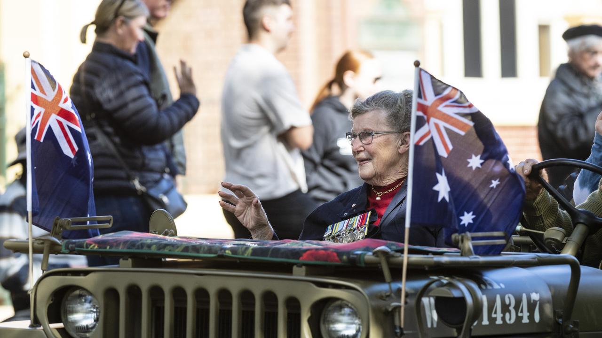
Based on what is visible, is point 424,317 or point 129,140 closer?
point 424,317

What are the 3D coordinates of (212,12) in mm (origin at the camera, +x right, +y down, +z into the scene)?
(-1189, -2103, 26031)

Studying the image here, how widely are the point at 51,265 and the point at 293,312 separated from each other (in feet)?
29.4

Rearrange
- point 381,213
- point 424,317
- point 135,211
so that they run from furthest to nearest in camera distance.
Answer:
point 135,211, point 381,213, point 424,317

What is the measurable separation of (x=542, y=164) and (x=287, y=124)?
25.0 ft

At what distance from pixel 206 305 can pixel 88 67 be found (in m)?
8.29

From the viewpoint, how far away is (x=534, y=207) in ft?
28.2

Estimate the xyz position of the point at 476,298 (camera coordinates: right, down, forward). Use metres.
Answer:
(0.54, 0.40, 5.98)

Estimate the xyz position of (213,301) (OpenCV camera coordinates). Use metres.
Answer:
(-0.29, 0.44, 6.46)

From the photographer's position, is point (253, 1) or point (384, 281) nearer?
point (384, 281)

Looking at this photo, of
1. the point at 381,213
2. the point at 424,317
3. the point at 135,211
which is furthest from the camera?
the point at 135,211

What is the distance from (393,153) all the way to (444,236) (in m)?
2.26

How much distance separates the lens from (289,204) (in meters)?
15.5

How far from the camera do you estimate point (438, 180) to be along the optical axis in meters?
6.44

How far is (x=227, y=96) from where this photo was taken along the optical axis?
15906 mm

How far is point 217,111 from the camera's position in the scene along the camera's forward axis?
26266mm

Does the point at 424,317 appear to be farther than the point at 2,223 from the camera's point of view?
No

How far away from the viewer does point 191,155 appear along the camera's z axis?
86.6ft

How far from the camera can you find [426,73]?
6422mm

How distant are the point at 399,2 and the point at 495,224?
66.0 ft

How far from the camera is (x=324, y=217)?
29.8ft

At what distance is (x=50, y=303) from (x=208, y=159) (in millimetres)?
19158

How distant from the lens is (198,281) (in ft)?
21.5
